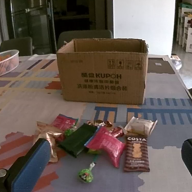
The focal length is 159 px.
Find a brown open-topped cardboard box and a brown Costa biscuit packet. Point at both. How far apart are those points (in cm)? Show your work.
Brown open-topped cardboard box: at (103, 71), depth ~ 39.4 cm
Brown Costa biscuit packet: at (137, 154), depth ~ 28.8 cm
Difference across the image ~ 18.5 cm
Depth difference = 39.4 - 28.8 = 10.6 cm
Distance = sqrt(difference across the image**2 + depth difference**2) = sqrt(18.5**2 + 10.6**2) = 21.3 cm
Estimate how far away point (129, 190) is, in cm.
23.1
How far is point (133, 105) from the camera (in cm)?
44.0
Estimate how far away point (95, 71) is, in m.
0.395
